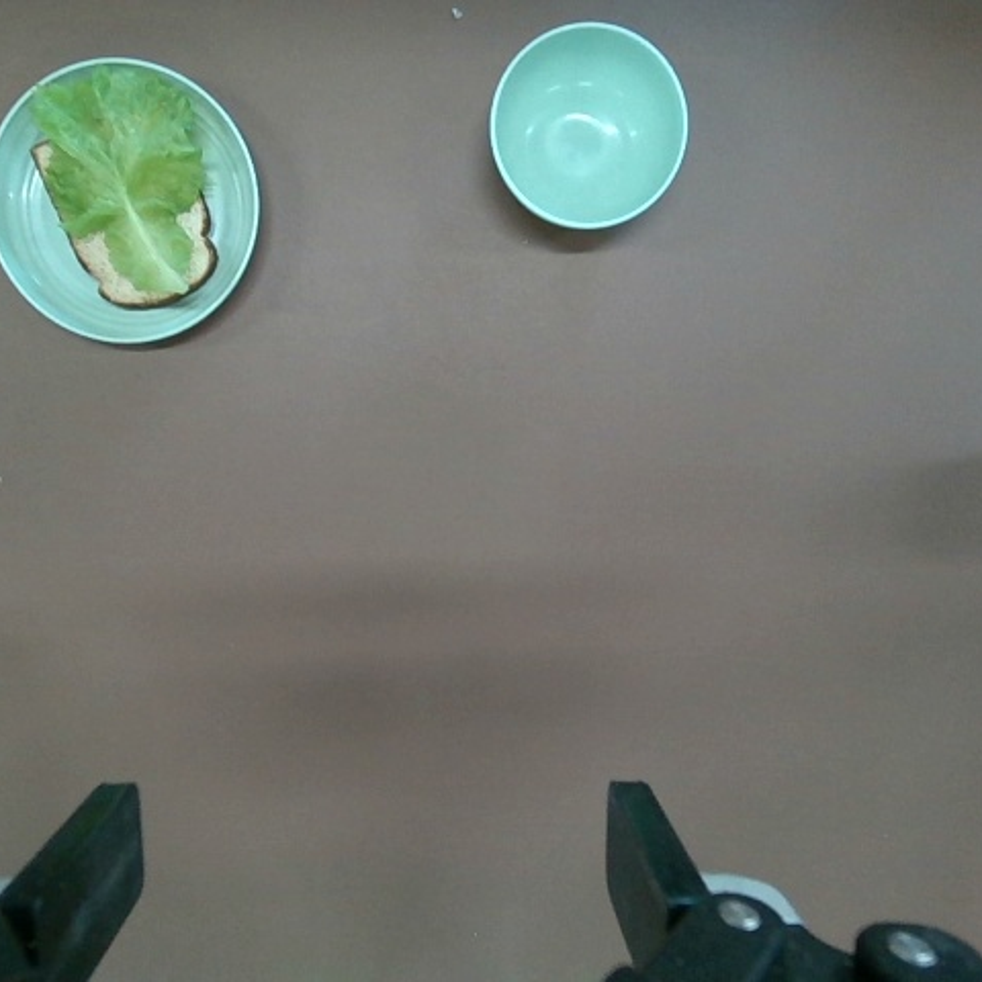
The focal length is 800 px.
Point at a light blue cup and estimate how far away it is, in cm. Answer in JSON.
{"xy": [590, 107], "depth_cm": 56.8}
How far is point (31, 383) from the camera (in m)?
0.611
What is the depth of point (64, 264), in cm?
58.7
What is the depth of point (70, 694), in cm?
64.3
